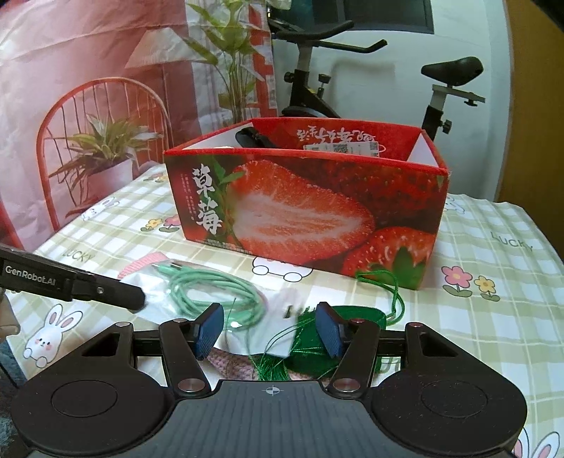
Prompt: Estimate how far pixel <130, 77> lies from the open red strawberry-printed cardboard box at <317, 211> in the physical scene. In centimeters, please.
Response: ~67.6 cm

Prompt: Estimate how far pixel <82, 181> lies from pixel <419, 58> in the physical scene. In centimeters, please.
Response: ~138.6 cm

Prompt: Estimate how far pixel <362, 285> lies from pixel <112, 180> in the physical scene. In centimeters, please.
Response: ~68.0 cm

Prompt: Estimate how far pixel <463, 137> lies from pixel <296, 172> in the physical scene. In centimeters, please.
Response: ~115.9 cm

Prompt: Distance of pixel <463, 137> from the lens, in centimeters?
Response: ~88.3 cm

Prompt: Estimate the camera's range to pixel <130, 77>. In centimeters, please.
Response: ~53.5 cm

